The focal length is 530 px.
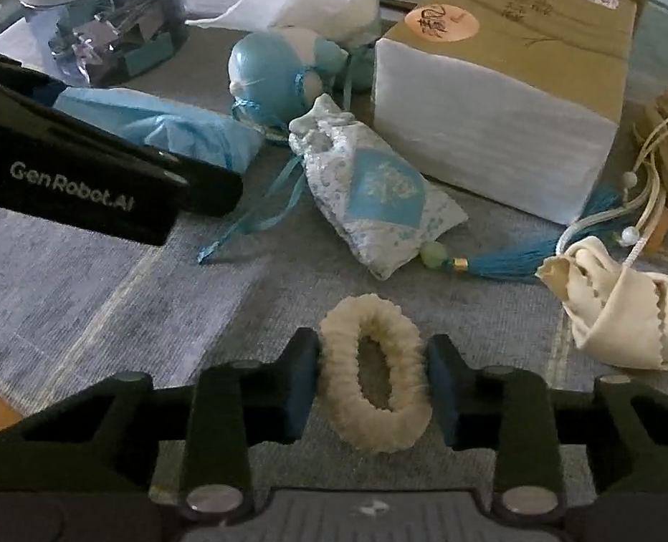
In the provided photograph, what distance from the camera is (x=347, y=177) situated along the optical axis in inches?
7.56

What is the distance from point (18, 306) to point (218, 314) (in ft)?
0.277

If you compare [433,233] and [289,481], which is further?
[433,233]

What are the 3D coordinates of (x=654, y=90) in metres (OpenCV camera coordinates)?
(0.193, -0.106, 0.267)

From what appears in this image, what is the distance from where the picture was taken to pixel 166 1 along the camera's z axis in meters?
0.265

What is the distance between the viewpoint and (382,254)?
0.185m

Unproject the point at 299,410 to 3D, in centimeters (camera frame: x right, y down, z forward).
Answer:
(-0.7, 2.8, 10.5)

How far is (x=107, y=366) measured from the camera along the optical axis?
17.2 cm

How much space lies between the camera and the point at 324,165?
196 millimetres

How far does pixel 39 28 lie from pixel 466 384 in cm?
28.3

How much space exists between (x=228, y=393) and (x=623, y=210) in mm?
187

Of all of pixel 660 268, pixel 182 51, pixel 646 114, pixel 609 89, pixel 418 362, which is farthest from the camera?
pixel 182 51

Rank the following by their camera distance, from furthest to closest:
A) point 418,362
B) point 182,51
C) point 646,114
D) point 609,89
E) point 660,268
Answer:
point 182,51 → point 646,114 → point 660,268 → point 609,89 → point 418,362

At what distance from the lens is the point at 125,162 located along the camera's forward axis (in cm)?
12.0

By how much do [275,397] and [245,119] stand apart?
0.531ft

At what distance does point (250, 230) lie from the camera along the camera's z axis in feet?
0.676

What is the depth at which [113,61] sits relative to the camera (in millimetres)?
264

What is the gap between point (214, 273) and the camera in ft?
0.642

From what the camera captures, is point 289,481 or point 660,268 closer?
point 289,481

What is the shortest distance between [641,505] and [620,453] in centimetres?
1.8

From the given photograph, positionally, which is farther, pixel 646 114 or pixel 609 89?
pixel 646 114

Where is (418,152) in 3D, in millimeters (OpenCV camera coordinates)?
(35, -49, 216)

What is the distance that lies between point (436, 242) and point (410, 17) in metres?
0.091
